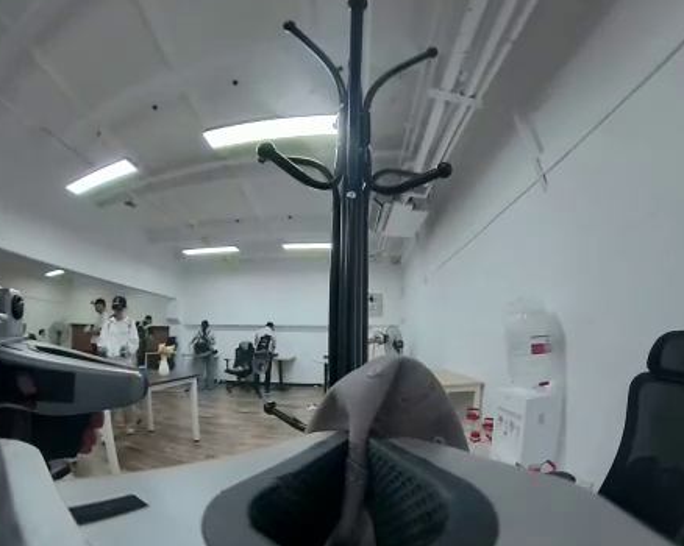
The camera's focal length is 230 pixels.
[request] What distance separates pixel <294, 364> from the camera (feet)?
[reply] 17.3 feet
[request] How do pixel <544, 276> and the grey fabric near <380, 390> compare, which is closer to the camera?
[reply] the grey fabric near <380, 390>
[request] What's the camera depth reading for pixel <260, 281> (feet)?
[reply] 19.1 feet
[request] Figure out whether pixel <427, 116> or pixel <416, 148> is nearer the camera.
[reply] pixel <427, 116>
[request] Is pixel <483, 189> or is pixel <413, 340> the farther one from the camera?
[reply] pixel <413, 340>
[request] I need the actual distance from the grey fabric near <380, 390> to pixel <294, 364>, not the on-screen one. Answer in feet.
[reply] 18.7 feet
